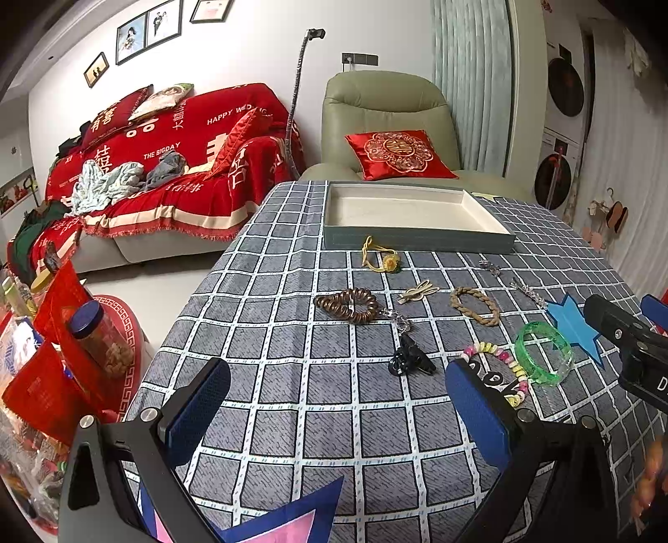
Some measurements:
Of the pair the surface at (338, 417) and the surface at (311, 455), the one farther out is the surface at (338, 417).
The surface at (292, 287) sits 28.0 cm from the camera.
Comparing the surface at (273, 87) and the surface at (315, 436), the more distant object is the surface at (273, 87).
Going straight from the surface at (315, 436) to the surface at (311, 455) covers 1.4 cm.
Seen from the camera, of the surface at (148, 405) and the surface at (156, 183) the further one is the surface at (156, 183).
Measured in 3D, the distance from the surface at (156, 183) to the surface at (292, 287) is 132.7 cm.
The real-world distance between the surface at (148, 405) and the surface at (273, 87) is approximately 190.2 cm.
